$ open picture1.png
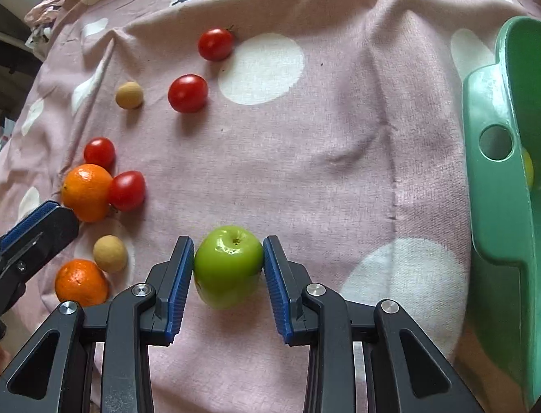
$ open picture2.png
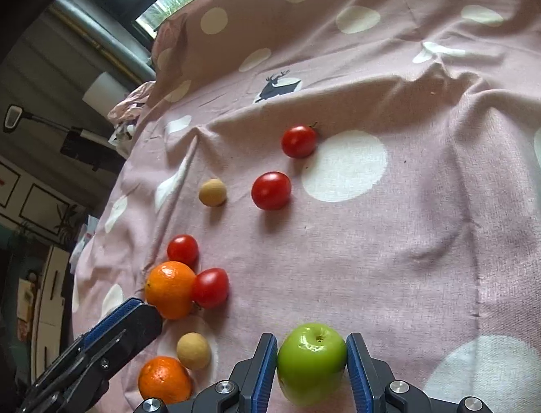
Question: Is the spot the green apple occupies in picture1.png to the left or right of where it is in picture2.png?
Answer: left

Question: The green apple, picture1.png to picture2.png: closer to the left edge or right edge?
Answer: right edge

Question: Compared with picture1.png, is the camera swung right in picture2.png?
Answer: no

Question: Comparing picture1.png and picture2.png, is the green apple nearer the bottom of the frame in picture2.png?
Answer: yes

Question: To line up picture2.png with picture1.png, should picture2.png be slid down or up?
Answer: up

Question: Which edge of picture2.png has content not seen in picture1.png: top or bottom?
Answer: top

